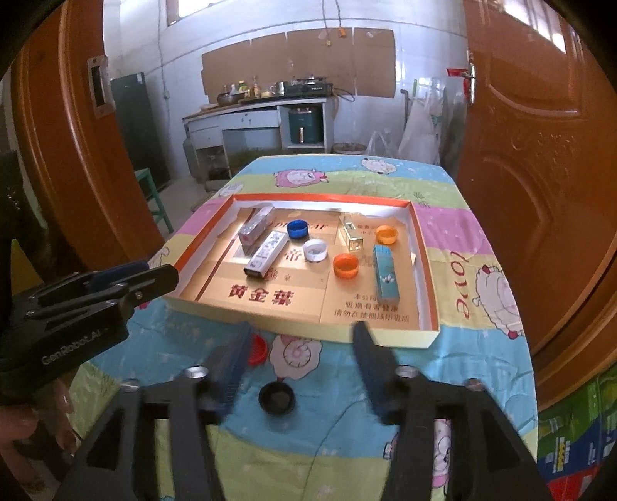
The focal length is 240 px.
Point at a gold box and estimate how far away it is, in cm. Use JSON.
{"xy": [351, 235], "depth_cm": 29.6}
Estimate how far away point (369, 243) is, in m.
0.310
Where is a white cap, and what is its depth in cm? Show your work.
Location: (315, 250)
Endpoints: (302, 250), (327, 250)
Span in the image = 327 - 302 = 25 px
Actual span ≈ 3.2 cm
Distance from the camera = focal length · actual span / span in the image = 240 · 3.2 / 25 = 30.7 cm
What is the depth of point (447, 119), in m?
1.103
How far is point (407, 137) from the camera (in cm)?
124.0
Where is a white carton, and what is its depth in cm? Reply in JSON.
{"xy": [268, 254], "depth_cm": 29.3}
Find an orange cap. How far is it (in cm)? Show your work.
Location: (346, 266)
Endpoints: (332, 266), (359, 266)
Span in the image = 359 - 332 = 27 px
Actual span ≈ 3.1 cm
Distance from the camera = focal length · actual span / span in the image = 240 · 3.1 / 27 = 27.6 cm
